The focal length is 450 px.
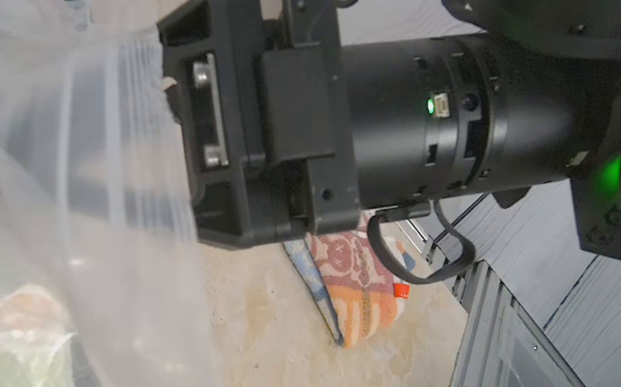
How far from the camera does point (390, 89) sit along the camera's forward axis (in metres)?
0.15

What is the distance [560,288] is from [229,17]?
29.45 inches

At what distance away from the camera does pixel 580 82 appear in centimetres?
16.9

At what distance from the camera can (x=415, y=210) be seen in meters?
0.17

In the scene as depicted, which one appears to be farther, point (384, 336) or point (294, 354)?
point (384, 336)

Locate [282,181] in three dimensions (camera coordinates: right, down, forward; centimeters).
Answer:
(-0.9, -0.3, 13.2)

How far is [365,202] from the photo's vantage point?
6.22 inches

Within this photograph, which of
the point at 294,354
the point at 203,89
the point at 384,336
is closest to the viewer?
the point at 203,89

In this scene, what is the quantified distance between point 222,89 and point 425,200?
87 millimetres

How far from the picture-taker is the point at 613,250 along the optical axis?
0.17 metres

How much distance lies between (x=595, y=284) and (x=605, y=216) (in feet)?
2.10

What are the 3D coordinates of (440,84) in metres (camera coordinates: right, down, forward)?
(0.040, -0.032, 0.156)

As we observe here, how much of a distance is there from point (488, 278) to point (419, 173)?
0.62 meters

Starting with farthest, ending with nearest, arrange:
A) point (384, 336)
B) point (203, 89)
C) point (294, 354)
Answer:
point (384, 336)
point (294, 354)
point (203, 89)

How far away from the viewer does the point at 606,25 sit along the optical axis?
146 millimetres

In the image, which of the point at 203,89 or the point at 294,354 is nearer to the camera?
the point at 203,89

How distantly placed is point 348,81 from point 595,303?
0.73 m

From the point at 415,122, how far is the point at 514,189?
56mm

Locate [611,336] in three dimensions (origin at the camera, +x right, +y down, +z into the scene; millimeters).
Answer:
(436, 202, 753)

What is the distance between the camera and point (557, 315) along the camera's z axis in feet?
2.49

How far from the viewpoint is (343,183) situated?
0.422ft

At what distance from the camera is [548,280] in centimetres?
74.0
